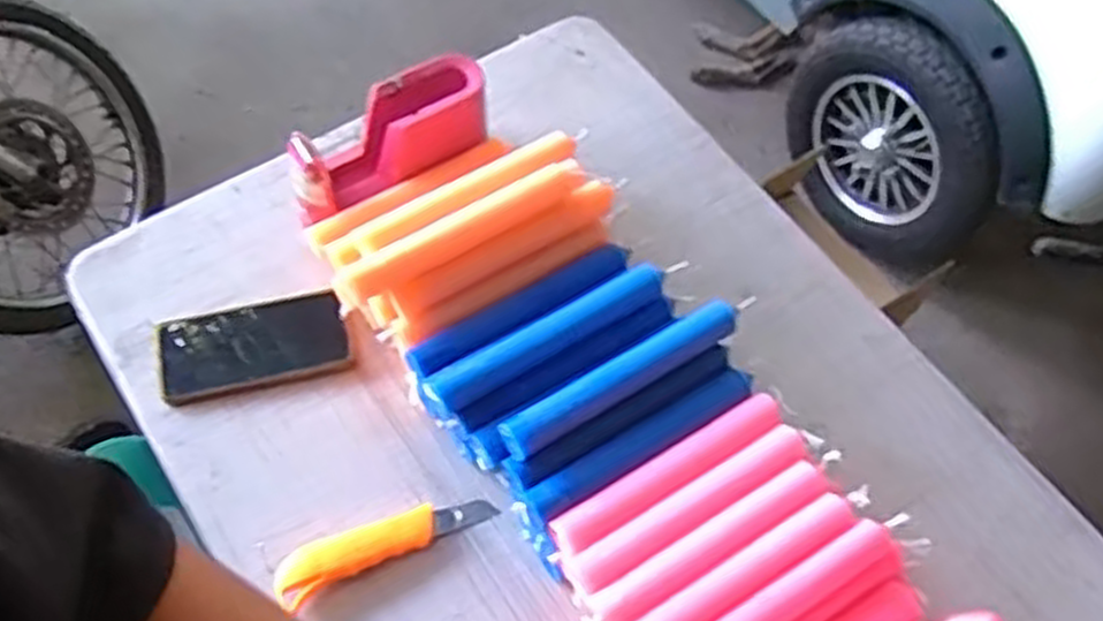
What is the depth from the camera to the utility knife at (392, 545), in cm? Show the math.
Edges: (277, 599), (486, 500)
Physical size parallel to the image plane ≈ 17.5 cm
Size in pixels = √((486 - 277)² + (599 - 500)²) = 231 px
Focal length ≈ 900 px
Distance = focal length × physical size / size in pixels = 900 × 17.5 / 231 = 68.2 cm
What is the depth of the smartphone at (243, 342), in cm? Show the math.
Edges: (159, 367), (347, 327)
Physical size parallel to the image plane ≈ 16.2 cm
Size in pixels = √((347 - 159)² + (367 - 327)²) = 192 px
Distance = focal length × physical size / size in pixels = 900 × 16.2 / 192 = 75.9 cm
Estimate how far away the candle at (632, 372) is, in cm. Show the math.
Edges: (505, 446), (736, 309)
Physical size parallel to the image plane ≈ 19.5 cm
Size in pixels = √((736 - 505)² + (446 - 309)²) = 269 px
Distance = focal length × physical size / size in pixels = 900 × 19.5 / 269 = 65.2 cm
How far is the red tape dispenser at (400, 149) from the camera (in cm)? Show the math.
Edges: (291, 178), (484, 85)
Physical size parallel to the image plane ≈ 18.3 cm
Size in pixels = √((484 - 291)² + (178 - 85)²) = 214 px
Distance = focal length × physical size / size in pixels = 900 × 18.3 / 214 = 77.0 cm
